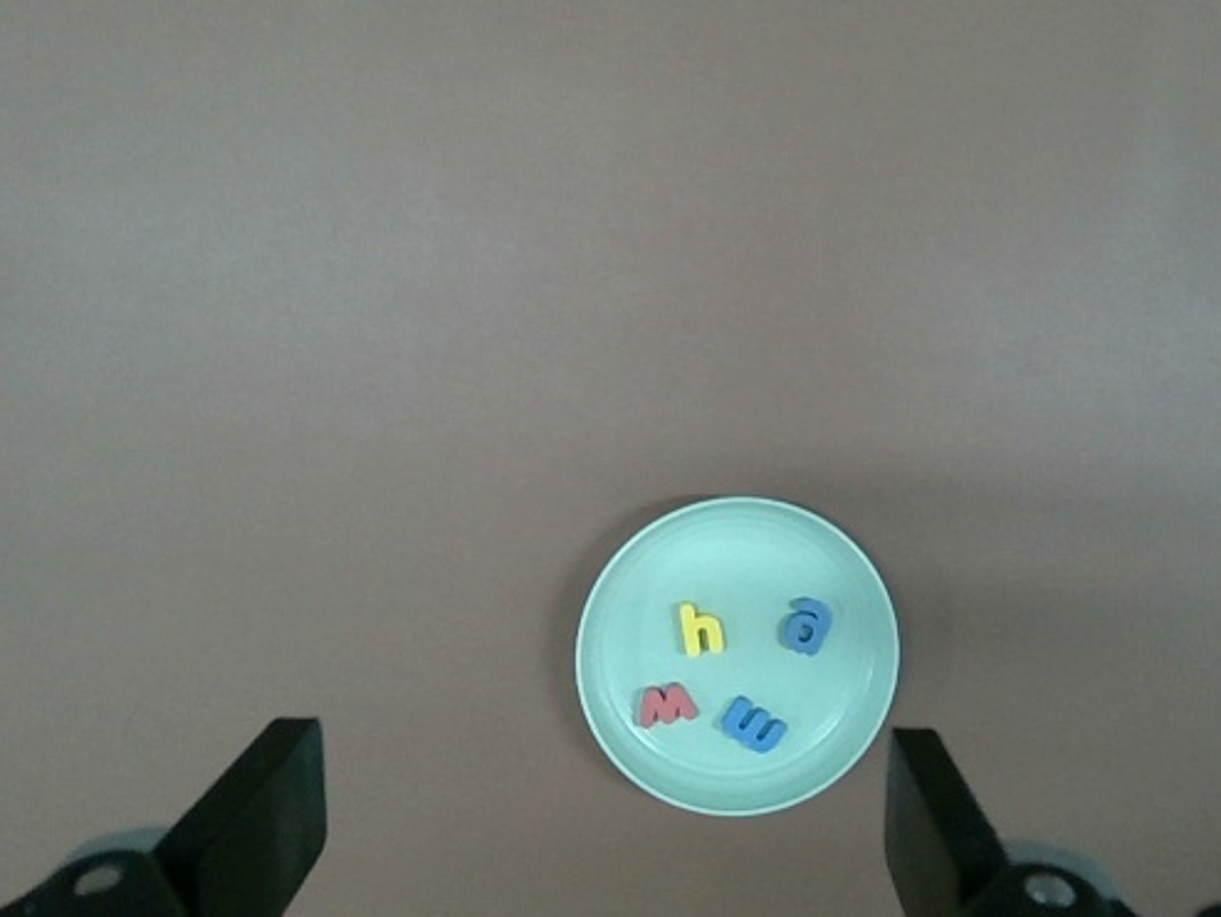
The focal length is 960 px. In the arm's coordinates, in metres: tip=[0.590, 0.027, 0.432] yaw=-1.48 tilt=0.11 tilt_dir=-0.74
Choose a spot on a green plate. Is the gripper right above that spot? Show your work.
Green plate: pixel (745, 562)
Going straight down, the gripper lands at: (598, 502)
Error right in the picture ≈ 0.092 m
Error up in the picture ≈ -0.039 m
Picture right, in the arm's axes = (cos(yaw), sin(yaw)) = (cos(-1.48), sin(-1.48)) = (0.091, -0.996)
Picture up, in the arm's axes = (-sin(yaw), cos(yaw)) = (0.996, 0.091)
Move = error right × picture right + error up × picture up = 0.092 × (0.091, -0.996) + (-0.039) × (0.996, 0.091) = (-0.030, -0.095) m
Target = tip + move = (0.590, 0.027) + (-0.030, -0.095) = (0.560, -0.068) m
Length of the move = √((-0.030)² + (-0.095)²) = 0.100 m
Lined up (within 0.02 m)? 0.100 ≥ 0.02, so no
